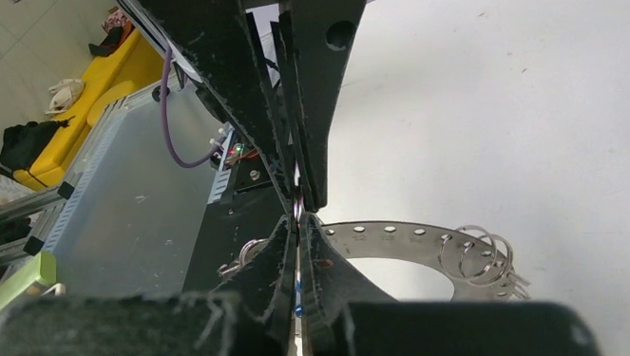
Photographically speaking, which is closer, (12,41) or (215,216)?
(215,216)

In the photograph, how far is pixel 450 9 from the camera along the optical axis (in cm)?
57.0

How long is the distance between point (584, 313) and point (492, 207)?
0.349ft

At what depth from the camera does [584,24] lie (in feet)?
1.443

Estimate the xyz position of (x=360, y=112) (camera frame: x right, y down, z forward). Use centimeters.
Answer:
(5.7, -8.3, 52.2)

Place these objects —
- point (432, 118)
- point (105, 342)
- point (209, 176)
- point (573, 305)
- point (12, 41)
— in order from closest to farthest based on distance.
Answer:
point (105, 342)
point (573, 305)
point (432, 118)
point (209, 176)
point (12, 41)

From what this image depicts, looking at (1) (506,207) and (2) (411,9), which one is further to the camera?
(2) (411,9)

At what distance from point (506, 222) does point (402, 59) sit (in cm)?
28.7

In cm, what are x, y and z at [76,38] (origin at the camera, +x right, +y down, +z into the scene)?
(-174.5, -102.1, 291.0)

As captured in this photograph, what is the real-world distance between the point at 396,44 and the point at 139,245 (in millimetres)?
459

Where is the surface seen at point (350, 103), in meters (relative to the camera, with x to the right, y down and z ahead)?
(0.046, -0.098, 0.541)

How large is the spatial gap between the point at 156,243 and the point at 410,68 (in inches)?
16.10

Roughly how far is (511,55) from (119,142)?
714 mm

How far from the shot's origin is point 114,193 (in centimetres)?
69.5

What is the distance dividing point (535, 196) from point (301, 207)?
26.9cm

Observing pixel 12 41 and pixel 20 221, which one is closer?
pixel 20 221

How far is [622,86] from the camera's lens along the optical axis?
37.3 cm

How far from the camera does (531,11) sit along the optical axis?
0.489m

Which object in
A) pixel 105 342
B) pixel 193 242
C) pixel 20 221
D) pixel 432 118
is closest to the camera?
pixel 105 342

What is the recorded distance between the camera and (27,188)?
2.263 meters

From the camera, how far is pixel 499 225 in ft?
1.130

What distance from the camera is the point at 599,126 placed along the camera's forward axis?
35.9 centimetres

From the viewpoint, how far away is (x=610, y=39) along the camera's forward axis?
16.19 inches
